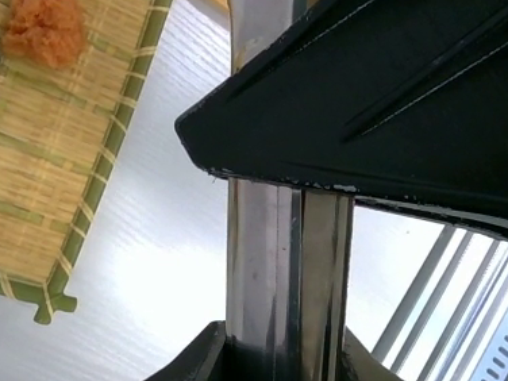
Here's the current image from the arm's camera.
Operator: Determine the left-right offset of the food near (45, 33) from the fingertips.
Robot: 11 cm left or so.
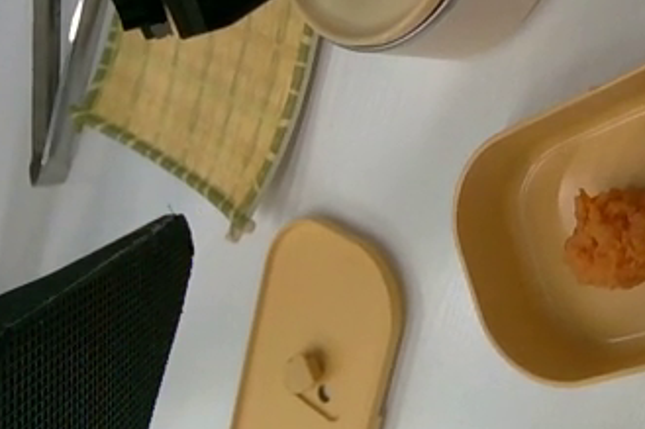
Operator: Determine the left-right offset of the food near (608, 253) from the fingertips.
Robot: 7 cm right or so.
